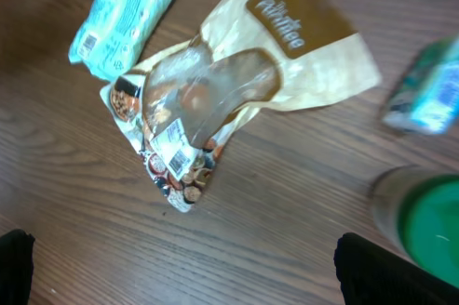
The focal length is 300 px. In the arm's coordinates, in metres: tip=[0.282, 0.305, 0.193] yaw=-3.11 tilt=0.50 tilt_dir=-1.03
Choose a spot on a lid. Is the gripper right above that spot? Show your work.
Lid: pixel (446, 217)
Where the gripper would land: (247, 172)
Offset right in the image ≈ 0.122 m
Offset up in the image ≈ -0.012 m
Image right, in the arm's axes = (cos(yaw), sin(yaw)) = (cos(-3.11), sin(-3.11)) = (-1.000, -0.032)
Image up, in the arm's axes = (-sin(yaw), cos(yaw)) = (0.032, -1.000)
Move = offset right × image right + offset up × image up = 0.122 × (-1.000, -0.032) + (-0.012) × (0.032, -1.000) = (-0.122, 0.008) m
Target = tip + move = (0.282, 0.305) + (-0.122, 0.008) = (0.160, 0.313) m
Distance to move = √((-0.122)² + 0.008²) = 0.122 m
Lined up (within 0.02 m)? 0.122 ≥ 0.02, so no
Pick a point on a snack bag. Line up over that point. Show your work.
Snack bag: pixel (276, 57)
Where the gripper would land: (247, 172)
Offset right in the image ≈ 0.026 m
Offset up in the image ≈ 0.095 m
Image right, in the arm's axes = (cos(yaw), sin(yaw)) = (cos(-3.11), sin(-3.11)) = (-1.000, -0.032)
Image up, in the arm's axes = (-sin(yaw), cos(yaw)) = (0.032, -1.000)
Move = offset right × image right + offset up × image up = 0.026 × (-1.000, -0.032) + 0.095 × (0.032, -1.000) = (-0.023, -0.096) m
Target = tip + move = (0.282, 0.305) + (-0.023, -0.096) = (0.259, 0.209) m
Distance to move = √((-0.023)² + (-0.096)²) = 0.099 m
Lined up before moving (within 0.02 m)? 0.099 ≥ 0.02, so no
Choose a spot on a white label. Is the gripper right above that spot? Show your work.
White label: pixel (172, 148)
Where the gripper would land: (247, 172)
Offset right in the image ≈ -0.062 m
Offset up in the image ≈ 0.024 m
Image right, in the arm's axes = (cos(yaw), sin(yaw)) = (cos(-3.11), sin(-3.11)) = (-1.000, -0.032)
Image up, in the arm's axes = (-sin(yaw), cos(yaw)) = (0.032, -1.000)
Move = offset right × image right + offset up × image up = -0.062 × (-1.000, -0.032) + 0.024 × (0.032, -1.000) = (0.063, -0.022) m
Target = tip + move = (0.282, 0.305) + (0.063, -0.022) = (0.345, 0.283) m
Distance to move = √(0.063² + (-0.022)²) = 0.067 m
Lined up (within 0.02 m)? 0.067 ≥ 0.02, so no
